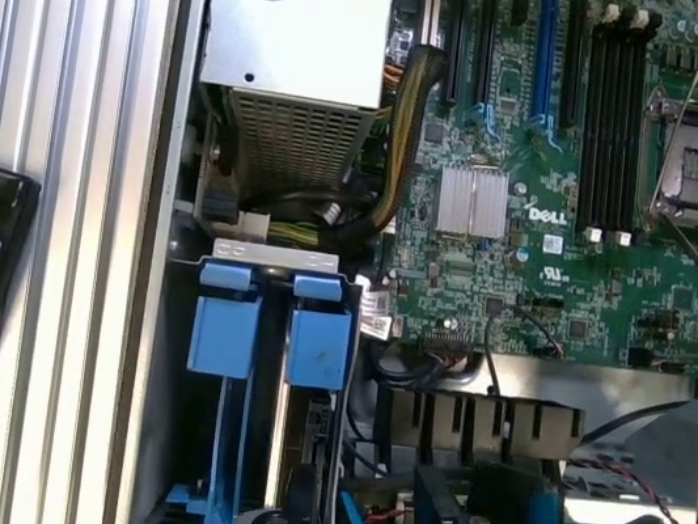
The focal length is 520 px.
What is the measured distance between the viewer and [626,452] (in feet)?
0.997

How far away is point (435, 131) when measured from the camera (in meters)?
0.331

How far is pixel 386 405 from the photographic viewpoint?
0.247m

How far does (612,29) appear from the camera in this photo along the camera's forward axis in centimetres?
35.0

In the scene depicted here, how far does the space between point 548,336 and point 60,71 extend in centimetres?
35.1

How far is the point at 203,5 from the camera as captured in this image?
17.1 cm

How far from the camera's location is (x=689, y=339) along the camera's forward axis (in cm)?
34.4

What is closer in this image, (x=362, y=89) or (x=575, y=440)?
(x=362, y=89)

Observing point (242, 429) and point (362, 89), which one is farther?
point (242, 429)

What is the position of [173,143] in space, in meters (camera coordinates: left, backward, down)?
(0.056, -0.164, -0.038)

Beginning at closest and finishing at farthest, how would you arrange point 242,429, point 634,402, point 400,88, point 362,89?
point 362,89
point 242,429
point 400,88
point 634,402

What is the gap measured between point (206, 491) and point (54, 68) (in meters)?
0.285

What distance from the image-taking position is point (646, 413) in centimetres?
29.9

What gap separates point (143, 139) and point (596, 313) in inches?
12.39

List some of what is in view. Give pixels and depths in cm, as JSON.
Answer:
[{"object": "disk", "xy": [317, 347], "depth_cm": 17.7}]

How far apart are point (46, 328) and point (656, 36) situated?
0.444 m

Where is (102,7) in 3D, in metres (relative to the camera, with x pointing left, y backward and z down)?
(0.162, -0.335, -0.168)

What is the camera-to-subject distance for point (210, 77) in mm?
171
